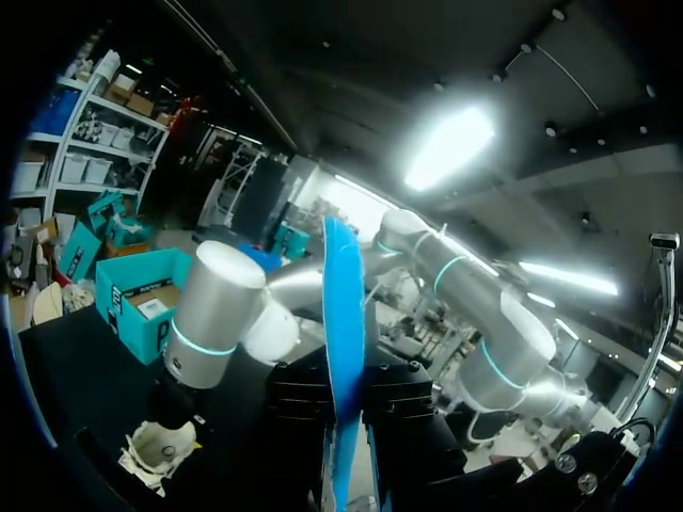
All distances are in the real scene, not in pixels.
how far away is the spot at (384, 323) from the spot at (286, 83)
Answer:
About 4.66 m
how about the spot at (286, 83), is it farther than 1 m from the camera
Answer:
Yes
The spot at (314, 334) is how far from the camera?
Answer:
About 1.28 m
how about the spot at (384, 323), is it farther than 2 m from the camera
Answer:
Yes
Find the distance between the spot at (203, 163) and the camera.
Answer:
About 3.49 m
